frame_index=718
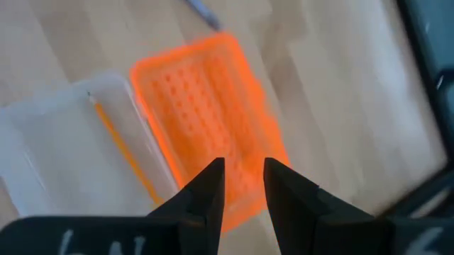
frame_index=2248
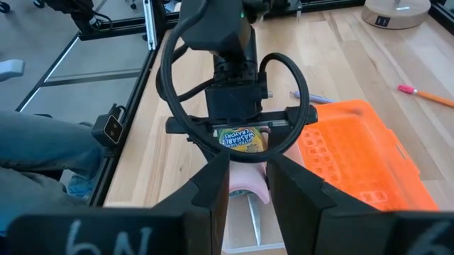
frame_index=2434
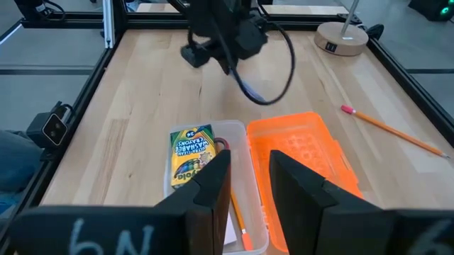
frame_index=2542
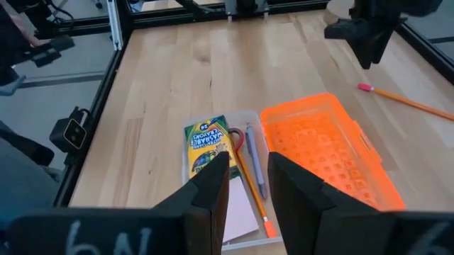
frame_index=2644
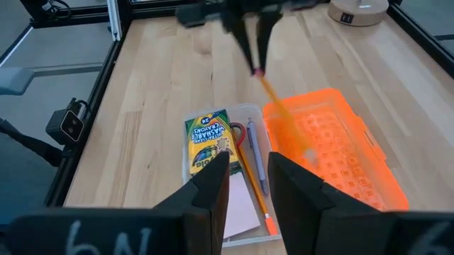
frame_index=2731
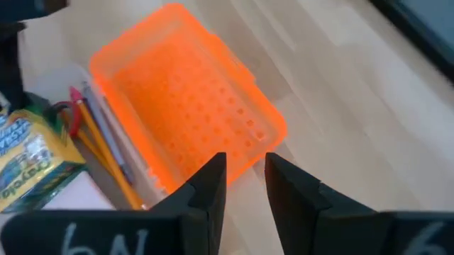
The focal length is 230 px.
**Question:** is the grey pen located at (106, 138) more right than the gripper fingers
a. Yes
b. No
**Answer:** b

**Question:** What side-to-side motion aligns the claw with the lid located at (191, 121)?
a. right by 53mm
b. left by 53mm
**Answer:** b

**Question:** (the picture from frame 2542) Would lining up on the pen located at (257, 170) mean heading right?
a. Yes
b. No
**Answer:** a

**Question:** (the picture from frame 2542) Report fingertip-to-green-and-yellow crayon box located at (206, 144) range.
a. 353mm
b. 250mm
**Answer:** b

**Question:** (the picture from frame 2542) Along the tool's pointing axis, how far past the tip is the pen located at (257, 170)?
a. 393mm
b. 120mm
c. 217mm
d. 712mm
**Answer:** c

